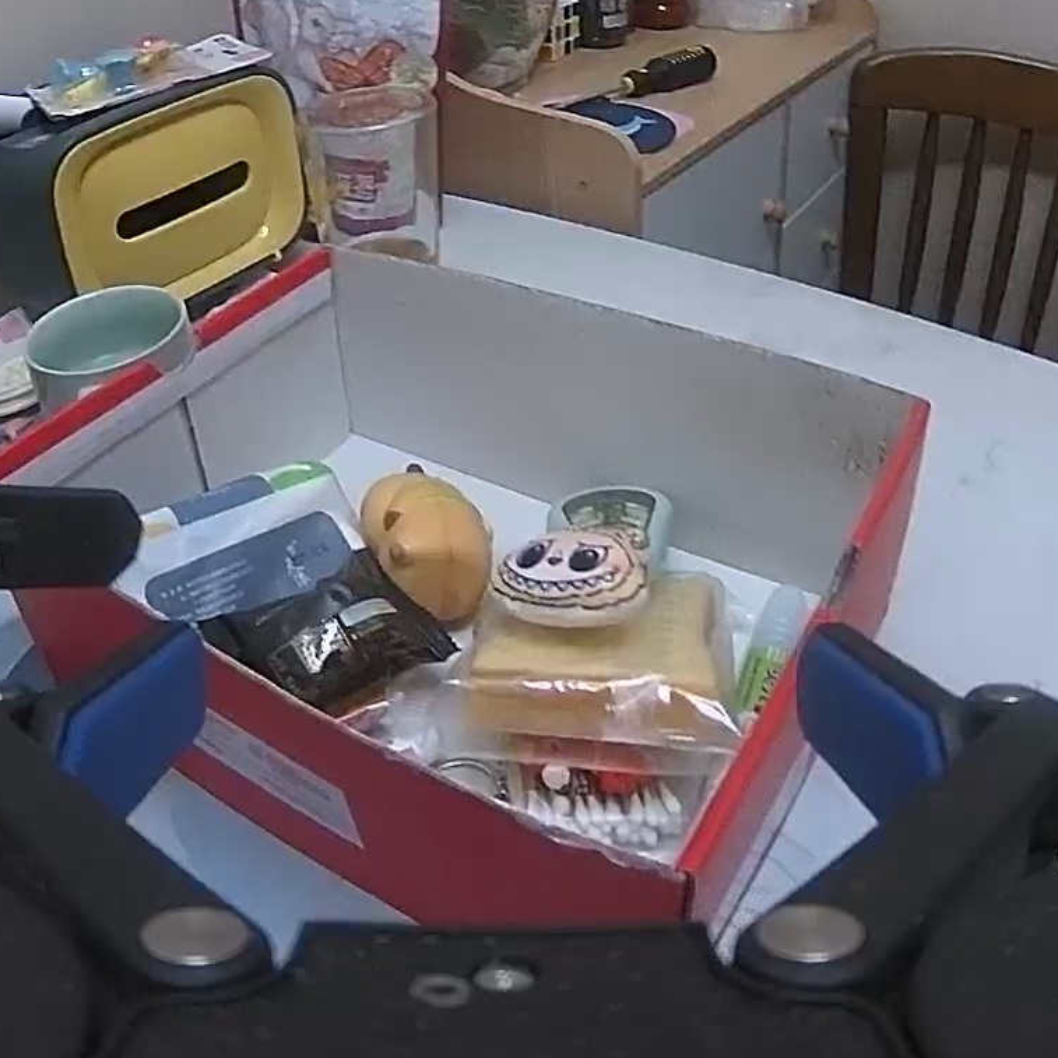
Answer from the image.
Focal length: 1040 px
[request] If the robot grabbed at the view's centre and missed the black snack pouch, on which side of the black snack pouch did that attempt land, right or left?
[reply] right
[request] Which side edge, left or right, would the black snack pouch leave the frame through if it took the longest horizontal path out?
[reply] right
